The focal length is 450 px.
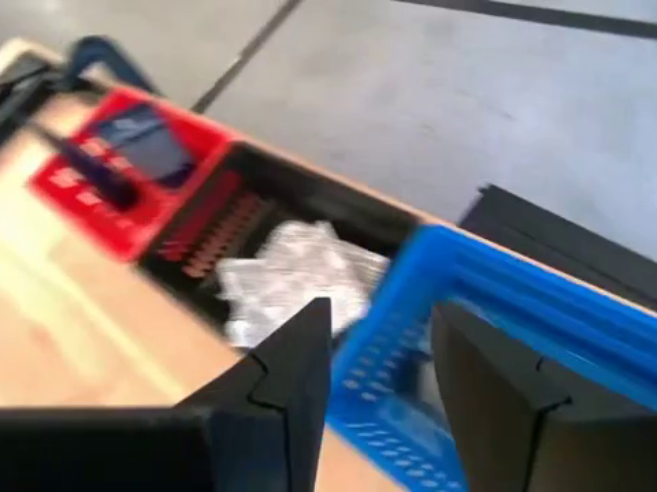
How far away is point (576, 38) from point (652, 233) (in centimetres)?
70.9

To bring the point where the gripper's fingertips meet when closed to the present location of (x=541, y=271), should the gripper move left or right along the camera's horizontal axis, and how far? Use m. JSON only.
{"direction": "right", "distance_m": 0.083}

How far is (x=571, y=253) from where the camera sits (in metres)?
0.601

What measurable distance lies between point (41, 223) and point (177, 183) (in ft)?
0.603

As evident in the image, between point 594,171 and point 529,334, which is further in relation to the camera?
point 594,171

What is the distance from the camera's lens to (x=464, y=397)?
0.084 m

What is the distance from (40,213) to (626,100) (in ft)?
4.625

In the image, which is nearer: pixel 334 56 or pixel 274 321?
pixel 274 321

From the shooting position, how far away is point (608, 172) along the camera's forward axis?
3.700ft

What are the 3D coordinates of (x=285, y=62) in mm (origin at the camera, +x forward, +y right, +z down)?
(1737, -168, -720)

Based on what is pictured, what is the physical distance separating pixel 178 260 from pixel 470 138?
3.875ft

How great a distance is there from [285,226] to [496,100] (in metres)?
1.240

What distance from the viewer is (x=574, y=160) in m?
1.174

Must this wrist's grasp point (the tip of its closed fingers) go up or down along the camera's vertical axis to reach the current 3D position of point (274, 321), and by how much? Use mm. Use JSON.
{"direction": "down", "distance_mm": 27}

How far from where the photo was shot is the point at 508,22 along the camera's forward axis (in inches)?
58.44

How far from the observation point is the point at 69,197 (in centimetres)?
36.4

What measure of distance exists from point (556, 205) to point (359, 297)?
3.453 feet

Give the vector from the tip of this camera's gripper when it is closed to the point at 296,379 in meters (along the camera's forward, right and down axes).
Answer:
(-0.042, -0.019, 0.002)

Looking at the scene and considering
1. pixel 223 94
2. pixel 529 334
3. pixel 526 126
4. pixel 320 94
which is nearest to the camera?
pixel 529 334

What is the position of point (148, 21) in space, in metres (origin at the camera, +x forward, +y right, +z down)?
(2.223, -0.895, -1.121)

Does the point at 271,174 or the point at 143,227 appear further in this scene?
the point at 143,227

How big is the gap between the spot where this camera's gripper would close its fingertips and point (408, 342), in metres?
0.144

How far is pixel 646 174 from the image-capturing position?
1.096 metres

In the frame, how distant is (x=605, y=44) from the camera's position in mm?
1319

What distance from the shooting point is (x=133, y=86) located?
1.728 ft

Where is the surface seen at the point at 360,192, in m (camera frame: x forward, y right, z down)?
(0.258, 0.019, -0.031)

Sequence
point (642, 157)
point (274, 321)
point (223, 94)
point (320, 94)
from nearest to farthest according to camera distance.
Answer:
point (274, 321)
point (642, 157)
point (320, 94)
point (223, 94)
